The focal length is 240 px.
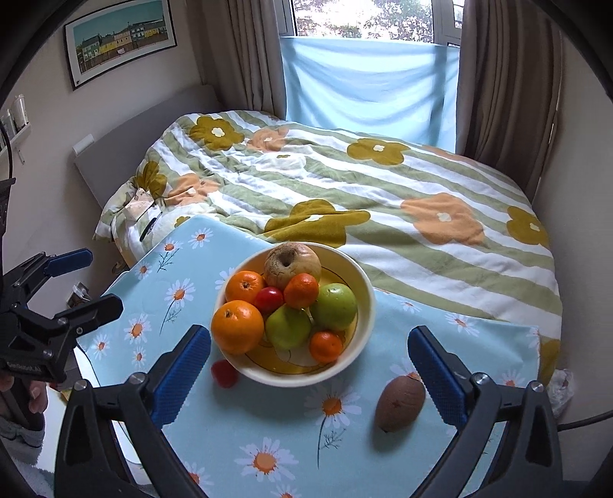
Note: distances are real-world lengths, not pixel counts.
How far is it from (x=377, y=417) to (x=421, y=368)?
0.155 meters

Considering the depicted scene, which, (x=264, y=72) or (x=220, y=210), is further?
(x=264, y=72)

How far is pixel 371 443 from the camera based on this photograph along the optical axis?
19.1 cm

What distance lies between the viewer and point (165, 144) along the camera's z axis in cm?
95.7

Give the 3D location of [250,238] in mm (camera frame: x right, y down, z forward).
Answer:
(-101, -42, 411)

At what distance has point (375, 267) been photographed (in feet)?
1.846

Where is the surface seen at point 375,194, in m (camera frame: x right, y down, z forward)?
(0.230, -0.228, 0.746)

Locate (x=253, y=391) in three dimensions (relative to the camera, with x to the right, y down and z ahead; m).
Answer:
(-0.064, 0.154, 0.244)

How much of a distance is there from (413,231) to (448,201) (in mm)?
243

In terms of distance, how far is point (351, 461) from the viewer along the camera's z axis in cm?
18.0

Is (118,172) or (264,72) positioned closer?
(118,172)

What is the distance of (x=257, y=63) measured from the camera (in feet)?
3.467

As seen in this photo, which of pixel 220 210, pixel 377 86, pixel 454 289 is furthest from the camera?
pixel 377 86

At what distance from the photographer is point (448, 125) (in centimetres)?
103.0

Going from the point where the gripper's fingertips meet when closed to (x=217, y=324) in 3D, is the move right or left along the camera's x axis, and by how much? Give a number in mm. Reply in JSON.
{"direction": "left", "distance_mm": 96}

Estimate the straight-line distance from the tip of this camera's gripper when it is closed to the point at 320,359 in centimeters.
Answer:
12.9

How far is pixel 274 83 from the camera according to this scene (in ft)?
3.951

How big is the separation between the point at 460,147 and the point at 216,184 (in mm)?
1293

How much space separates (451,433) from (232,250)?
42.6cm

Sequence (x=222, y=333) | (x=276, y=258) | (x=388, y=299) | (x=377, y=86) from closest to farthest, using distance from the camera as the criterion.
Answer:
(x=222, y=333) < (x=276, y=258) < (x=388, y=299) < (x=377, y=86)

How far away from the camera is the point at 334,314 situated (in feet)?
0.819

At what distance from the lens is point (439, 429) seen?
0.604ft

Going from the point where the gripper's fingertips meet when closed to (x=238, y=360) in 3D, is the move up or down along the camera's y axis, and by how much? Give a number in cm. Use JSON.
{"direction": "down", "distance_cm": 7.4}

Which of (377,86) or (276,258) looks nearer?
(276,258)

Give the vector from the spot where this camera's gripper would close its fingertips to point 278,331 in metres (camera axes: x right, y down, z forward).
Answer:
(-0.031, 0.038, 0.112)

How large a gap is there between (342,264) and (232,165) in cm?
91.7

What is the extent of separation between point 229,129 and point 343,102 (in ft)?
2.374
